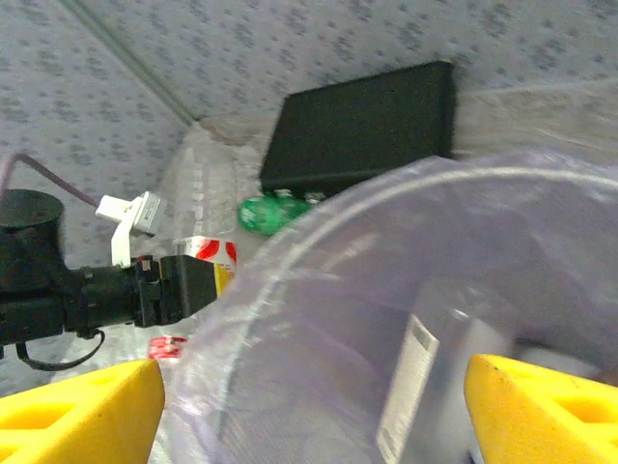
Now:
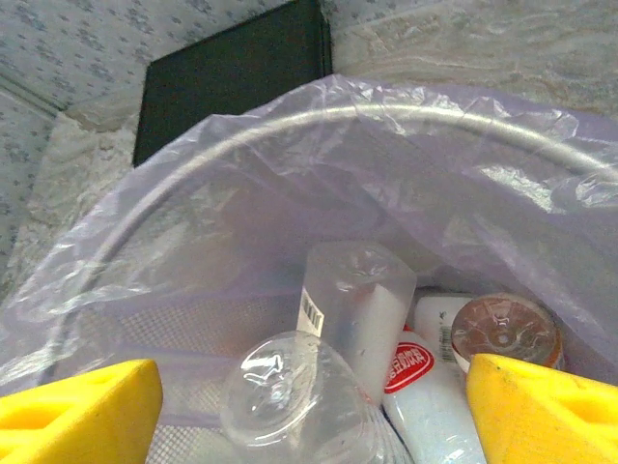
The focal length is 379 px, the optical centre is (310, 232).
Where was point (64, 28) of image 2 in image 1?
[224, 57]
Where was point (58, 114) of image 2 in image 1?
[193, 123]
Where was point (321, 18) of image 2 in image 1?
[450, 81]
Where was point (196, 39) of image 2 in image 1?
[331, 81]
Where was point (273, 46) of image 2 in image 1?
[404, 99]
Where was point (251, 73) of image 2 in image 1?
[379, 119]
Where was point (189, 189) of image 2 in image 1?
[369, 215]
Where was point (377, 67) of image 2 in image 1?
[496, 132]
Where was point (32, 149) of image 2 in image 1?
[167, 149]
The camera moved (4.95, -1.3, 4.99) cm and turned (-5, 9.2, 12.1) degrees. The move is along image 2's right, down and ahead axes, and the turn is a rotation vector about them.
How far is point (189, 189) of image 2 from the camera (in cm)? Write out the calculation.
Same point in image 1: (369, 215)
Lens distortion: small
Corrected for the turn = (369, 215) rotated by (5, -9.2, -12.1) degrees = (300, 177)
Parallax in x = 300 - 189 = 111 px
Pixels from centre = 300 - 310 = -10 px
Depth = (focal length · move right - pixels from centre · move ahead) / parallax = (379 · 4.95 - (-10) · 4.99) / 111 = (1876.05 - (-49.9)) / 111 = 1925.95 / 111 = 17.4 cm
